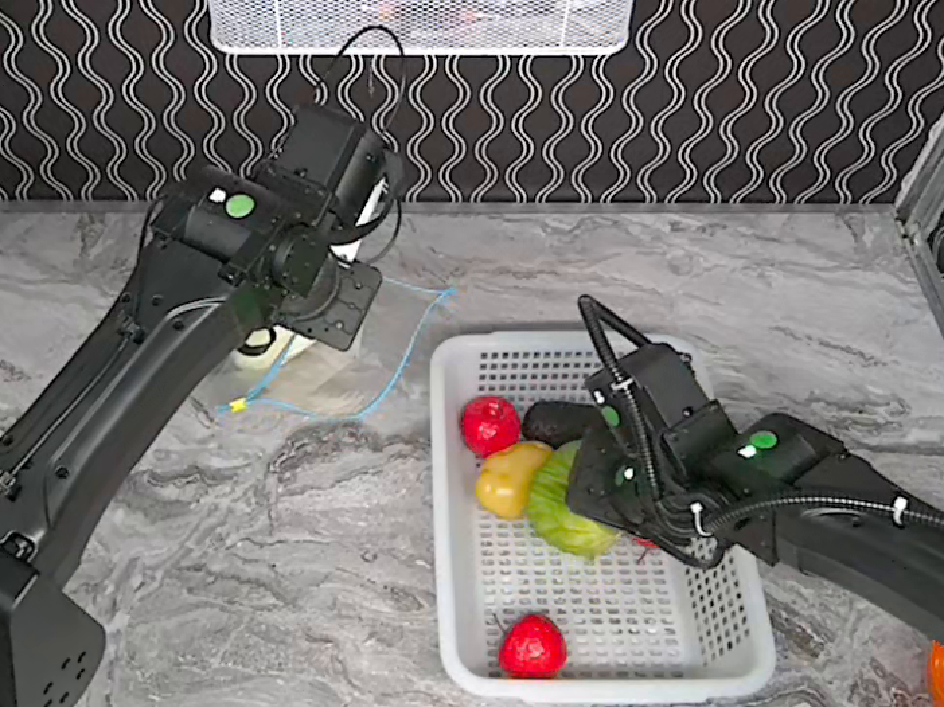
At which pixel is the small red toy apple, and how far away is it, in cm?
(491, 425), 97.1 cm
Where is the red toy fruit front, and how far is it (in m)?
(531, 647), 0.833 m
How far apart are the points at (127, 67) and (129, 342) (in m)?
0.70
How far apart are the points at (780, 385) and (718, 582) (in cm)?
29.4
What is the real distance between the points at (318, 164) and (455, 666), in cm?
41.5
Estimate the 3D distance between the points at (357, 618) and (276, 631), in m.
0.07
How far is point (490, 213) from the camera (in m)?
1.24
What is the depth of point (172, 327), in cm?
51.5
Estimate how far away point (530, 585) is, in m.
0.92
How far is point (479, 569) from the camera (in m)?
0.93
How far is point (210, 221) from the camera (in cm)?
54.9
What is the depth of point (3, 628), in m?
0.44
